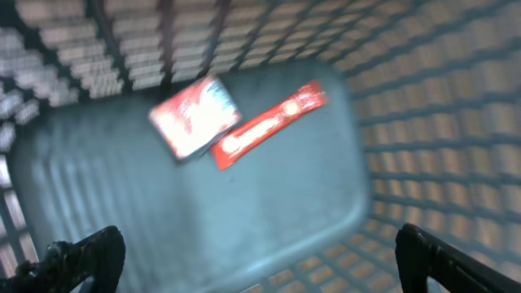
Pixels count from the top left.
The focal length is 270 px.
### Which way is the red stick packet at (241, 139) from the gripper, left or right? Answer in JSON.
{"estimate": "left"}

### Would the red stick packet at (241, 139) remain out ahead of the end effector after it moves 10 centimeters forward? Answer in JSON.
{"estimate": true}

